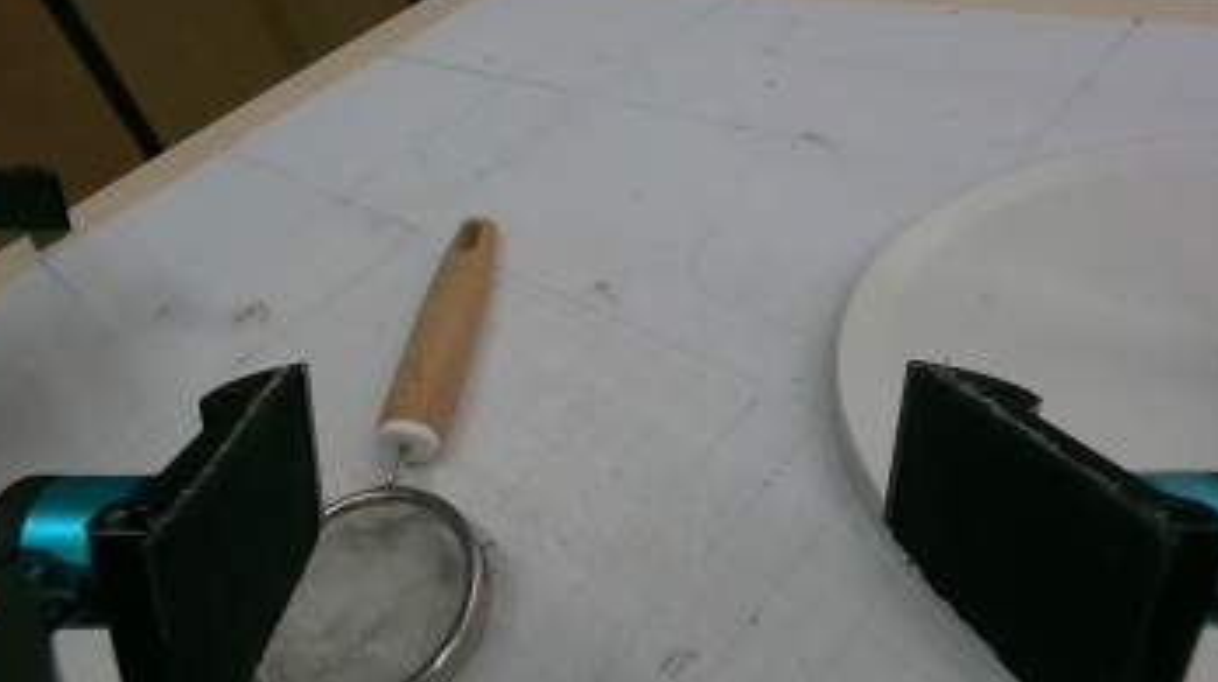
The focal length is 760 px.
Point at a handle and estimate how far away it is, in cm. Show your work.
Location: (446, 330)
Endpoints: (414, 328), (470, 347)
Apparent size = √((470 − 414)² + (347 − 328)²) = 59 px
Real size ≈ 2.1 cm
Distance = focal length × real size ÷ apparent size = 760 × 2.1 ÷ 59 = 27.1 cm
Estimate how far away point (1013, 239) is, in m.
0.237
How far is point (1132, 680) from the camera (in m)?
0.064
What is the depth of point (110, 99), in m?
1.606
